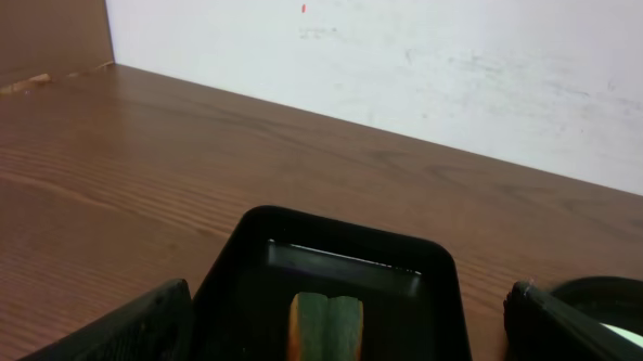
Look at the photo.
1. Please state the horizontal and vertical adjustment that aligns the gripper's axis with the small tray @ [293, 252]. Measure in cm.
left: 5cm and down: 14cm
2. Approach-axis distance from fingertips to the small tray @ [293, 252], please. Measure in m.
0.19m
